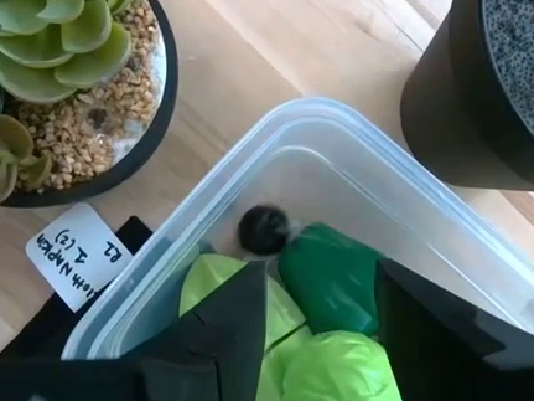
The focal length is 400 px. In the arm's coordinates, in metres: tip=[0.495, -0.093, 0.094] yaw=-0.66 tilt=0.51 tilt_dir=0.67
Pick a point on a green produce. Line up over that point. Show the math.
Green produce: pixel (342, 396)
Going straight down, the gripper lands at: (293, 269)
Offset right in the picture ≈ 0.009 m
Offset up in the picture ≈ -0.038 m
Picture right, in the arm's axes = (cos(yaw), sin(yaw)) = (cos(-0.66), sin(-0.66)) = (0.790, -0.613)
Picture up, in the arm's axes = (-sin(yaw), cos(yaw)) = (0.613, 0.790)
Move = offset right × picture right + offset up × picture up = 0.009 × (0.790, -0.613) + (-0.038) × (0.613, 0.790) = (-0.016, -0.036) m
New position = tip + move = (0.495, -0.093) + (-0.016, -0.036) = (0.479, -0.129) m
Length of the move = √((-0.016)² + (-0.036)²) = 0.039 m
Lined up to begin with (within 0.02 m)? 0.039 ≥ 0.02, so no
